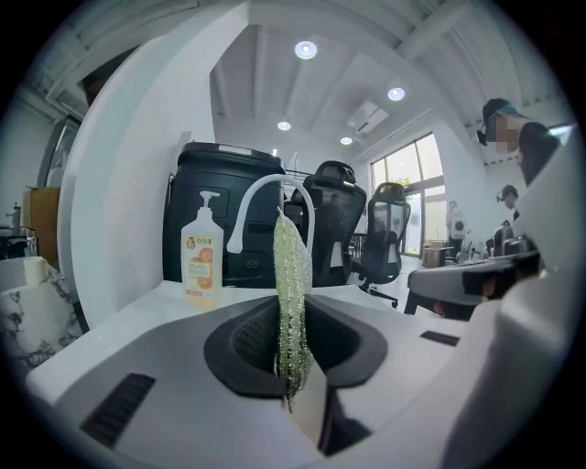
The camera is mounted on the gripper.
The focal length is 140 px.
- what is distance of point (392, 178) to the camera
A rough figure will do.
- 5.1 m from the camera.
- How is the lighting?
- Bright, from ceiling lights and windows
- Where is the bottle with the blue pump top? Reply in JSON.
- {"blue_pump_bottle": null, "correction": "The bottle's pump top is white, not blue", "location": "on the white surface, left of the curved white spout"}
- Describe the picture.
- A fisheye view from a gripper holding a sparkly green-gold mesh item over a white surface, with a pump bottle, a curved white spout, black office chairs and people in a bright room behind.
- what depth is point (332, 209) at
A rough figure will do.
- It's about 0.8 m away.
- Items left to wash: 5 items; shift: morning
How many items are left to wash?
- 5 items
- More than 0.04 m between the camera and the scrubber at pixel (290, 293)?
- Yes.
